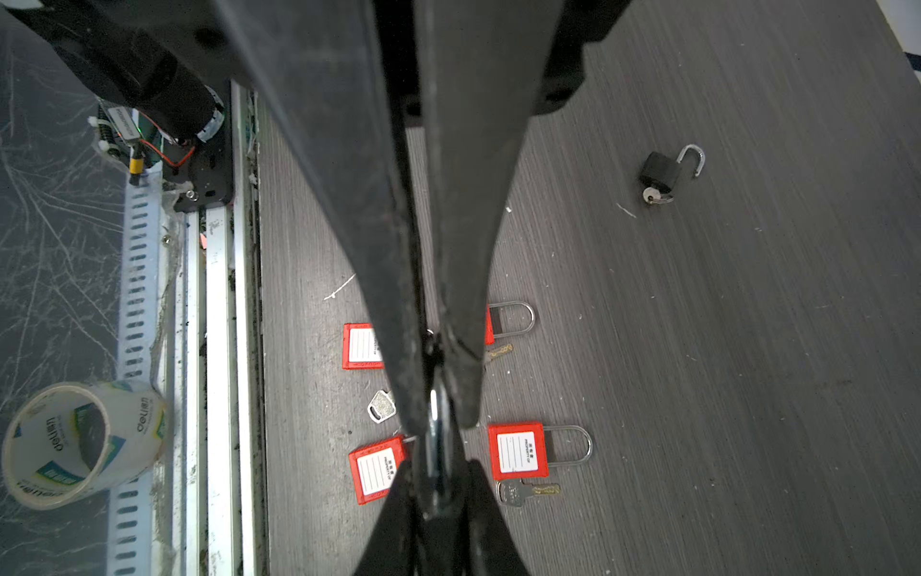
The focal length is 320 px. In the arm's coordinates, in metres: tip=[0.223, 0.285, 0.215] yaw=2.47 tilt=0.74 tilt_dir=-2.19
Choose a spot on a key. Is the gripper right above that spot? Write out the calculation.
Key: pixel (528, 491)
Where the gripper would land: (447, 414)
Offset right in the picture ≈ 0.069 m
Offset up in the picture ≈ -0.058 m
Picture right, in the arm's axes = (cos(yaw), sin(yaw)) = (cos(2.47), sin(2.47)) = (-0.783, 0.622)
Picture up, in the arm's axes = (-sin(yaw), cos(yaw)) = (-0.622, -0.783)
Move = offset right * picture right + offset up * picture up = 0.069 * (-0.783, 0.622) + (-0.058) * (-0.622, -0.783) = (-0.018, 0.088) m
Goal = tip + move = (0.223, 0.285) + (-0.018, 0.088) = (0.205, 0.373) m
Distance to move = sqrt((-0.018)^2 + 0.088^2) = 0.090 m
Lined up (within 0.02 m)? 0.090 >= 0.02, so no
